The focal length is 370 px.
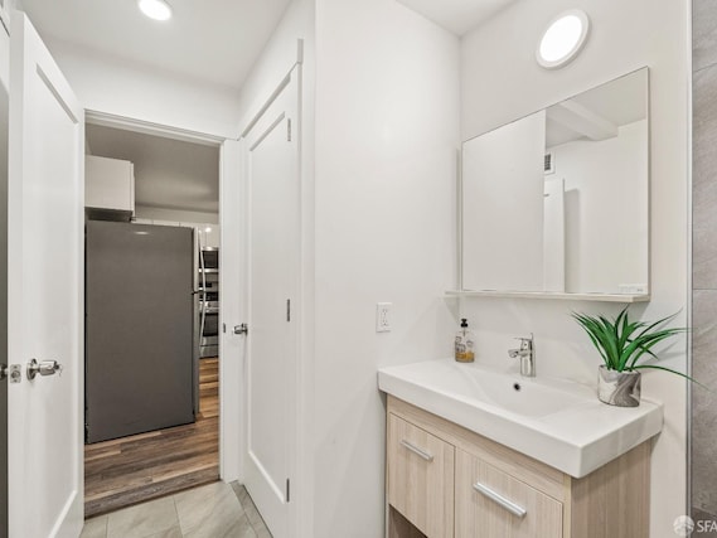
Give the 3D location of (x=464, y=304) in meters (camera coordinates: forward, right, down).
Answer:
(1.76, 0.50, 0.17)

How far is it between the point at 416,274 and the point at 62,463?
5.48ft

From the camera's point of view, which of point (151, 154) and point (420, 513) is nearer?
point (420, 513)

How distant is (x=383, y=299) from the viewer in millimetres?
1515

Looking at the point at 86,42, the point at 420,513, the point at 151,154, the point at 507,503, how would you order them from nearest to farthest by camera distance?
the point at 507,503, the point at 420,513, the point at 86,42, the point at 151,154

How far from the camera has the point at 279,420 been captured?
1696 mm

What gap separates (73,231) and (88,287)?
4.39 feet

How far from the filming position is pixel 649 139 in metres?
1.17

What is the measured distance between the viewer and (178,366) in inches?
120

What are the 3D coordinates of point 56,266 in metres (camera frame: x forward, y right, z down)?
(1.44, -1.18, -0.01)

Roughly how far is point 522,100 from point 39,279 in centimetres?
196

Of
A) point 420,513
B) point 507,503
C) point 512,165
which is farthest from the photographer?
point 512,165

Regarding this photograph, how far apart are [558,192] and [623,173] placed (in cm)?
21

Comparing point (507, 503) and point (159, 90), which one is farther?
point (159, 90)

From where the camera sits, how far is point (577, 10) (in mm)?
1353

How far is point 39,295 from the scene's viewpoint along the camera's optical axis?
1281mm

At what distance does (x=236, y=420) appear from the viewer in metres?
2.24

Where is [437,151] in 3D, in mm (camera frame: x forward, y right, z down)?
(1701, 364, -537)

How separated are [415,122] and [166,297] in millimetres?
2425

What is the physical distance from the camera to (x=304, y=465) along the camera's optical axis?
55.2 inches

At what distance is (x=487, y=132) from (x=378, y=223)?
0.65 meters

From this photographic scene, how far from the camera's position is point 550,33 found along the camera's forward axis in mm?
1433

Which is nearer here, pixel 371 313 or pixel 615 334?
pixel 615 334
